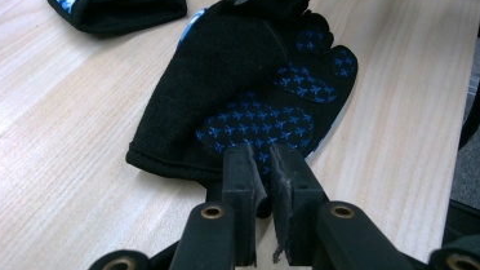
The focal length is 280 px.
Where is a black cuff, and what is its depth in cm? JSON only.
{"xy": [101, 13], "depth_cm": 15.7}
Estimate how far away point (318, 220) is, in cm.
6.6
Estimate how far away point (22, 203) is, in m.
0.11
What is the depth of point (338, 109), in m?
0.12
